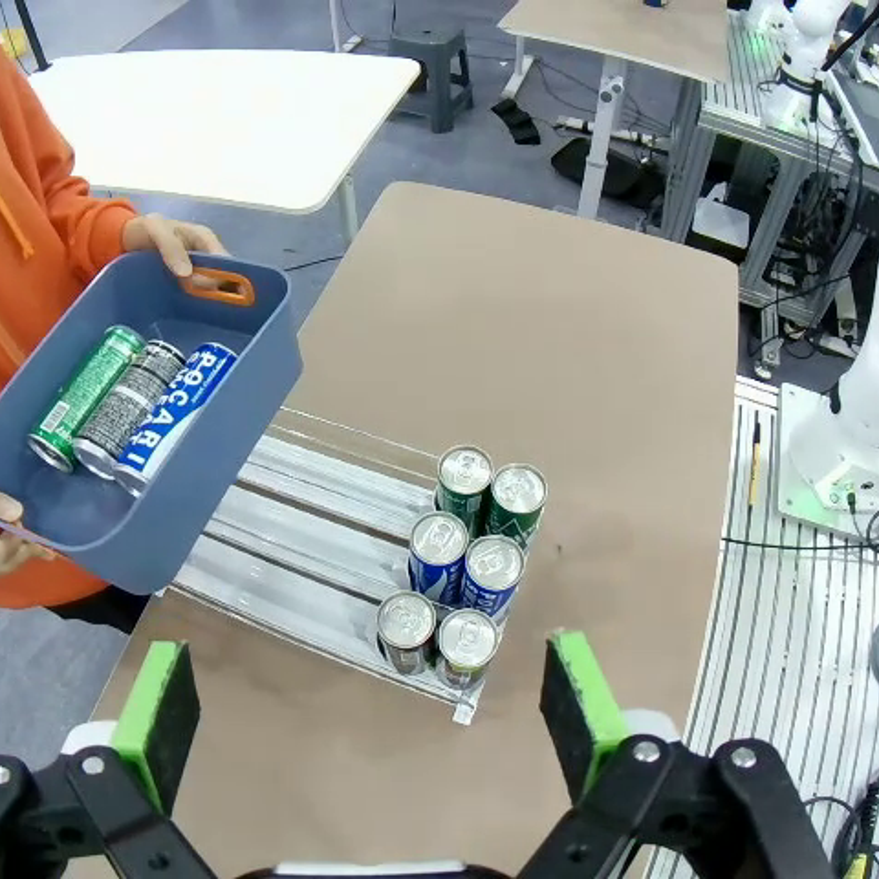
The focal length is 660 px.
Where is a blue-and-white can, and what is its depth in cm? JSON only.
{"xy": [438, 539], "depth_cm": 57.0}
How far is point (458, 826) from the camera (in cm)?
55.9
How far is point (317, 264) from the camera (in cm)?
226.8
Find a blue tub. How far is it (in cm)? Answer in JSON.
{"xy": [134, 541], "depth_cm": 44.0}
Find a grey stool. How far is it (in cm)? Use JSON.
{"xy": [431, 99], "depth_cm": 259.4}
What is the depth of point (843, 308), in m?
1.876
